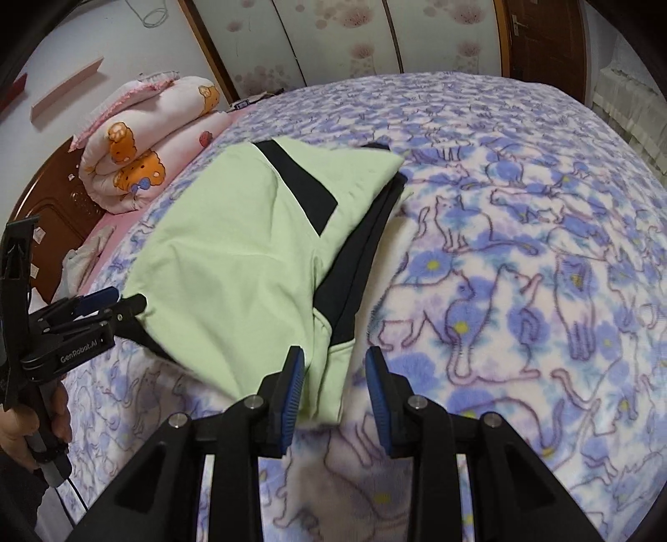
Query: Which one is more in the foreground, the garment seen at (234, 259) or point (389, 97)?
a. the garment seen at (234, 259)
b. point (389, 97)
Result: a. the garment seen at (234, 259)
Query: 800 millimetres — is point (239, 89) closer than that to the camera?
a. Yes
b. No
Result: b. No
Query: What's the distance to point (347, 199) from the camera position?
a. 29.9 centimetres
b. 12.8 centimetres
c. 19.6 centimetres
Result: c. 19.6 centimetres
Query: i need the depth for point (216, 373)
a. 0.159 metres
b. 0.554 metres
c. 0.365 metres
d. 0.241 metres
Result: a. 0.159 metres
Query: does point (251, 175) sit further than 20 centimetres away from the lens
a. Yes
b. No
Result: a. Yes
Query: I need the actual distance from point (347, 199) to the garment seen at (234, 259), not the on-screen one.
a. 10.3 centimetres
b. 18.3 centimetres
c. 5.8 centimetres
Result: a. 10.3 centimetres
